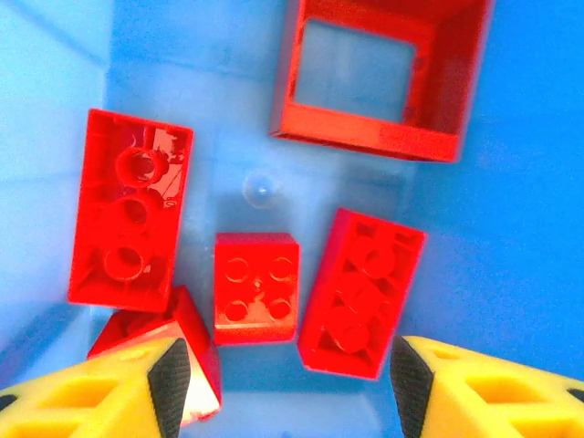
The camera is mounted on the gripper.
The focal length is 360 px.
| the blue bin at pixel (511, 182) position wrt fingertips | Right: 7 centimetres, up: 4 centimetres, forward: 3 centimetres |
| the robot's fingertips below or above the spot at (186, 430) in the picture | Above |
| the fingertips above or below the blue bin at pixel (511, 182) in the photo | Below |
